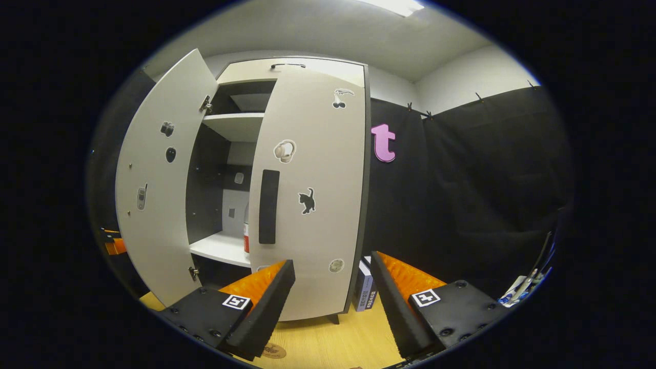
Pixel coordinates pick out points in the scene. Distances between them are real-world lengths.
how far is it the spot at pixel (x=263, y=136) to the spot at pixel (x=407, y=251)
1163 millimeters.
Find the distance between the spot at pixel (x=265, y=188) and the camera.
319 millimeters.
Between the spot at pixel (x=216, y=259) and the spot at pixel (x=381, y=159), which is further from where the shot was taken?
The spot at pixel (x=381, y=159).
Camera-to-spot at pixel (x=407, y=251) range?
990 millimeters.
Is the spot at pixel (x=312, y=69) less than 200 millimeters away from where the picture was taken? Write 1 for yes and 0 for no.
0
